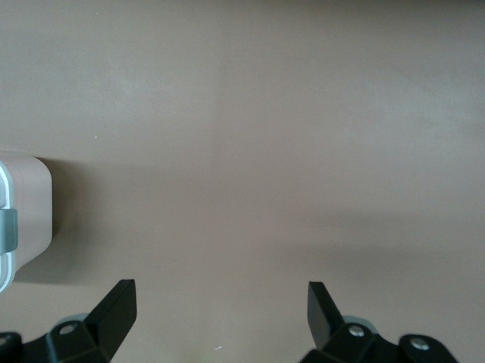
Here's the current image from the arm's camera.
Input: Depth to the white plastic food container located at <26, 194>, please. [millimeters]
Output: The white plastic food container located at <26, 194> appears at a camera distance of 469 mm.
